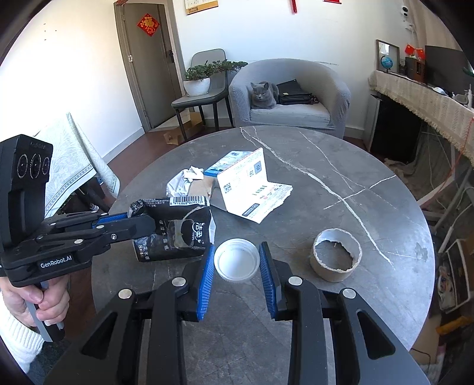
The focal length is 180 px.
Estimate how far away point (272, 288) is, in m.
0.076
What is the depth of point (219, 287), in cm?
15.1
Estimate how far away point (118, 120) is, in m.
1.734
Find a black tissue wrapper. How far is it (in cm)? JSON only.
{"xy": [175, 231], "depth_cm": 15.5}
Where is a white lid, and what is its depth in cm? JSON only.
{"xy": [236, 260], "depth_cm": 12.1}
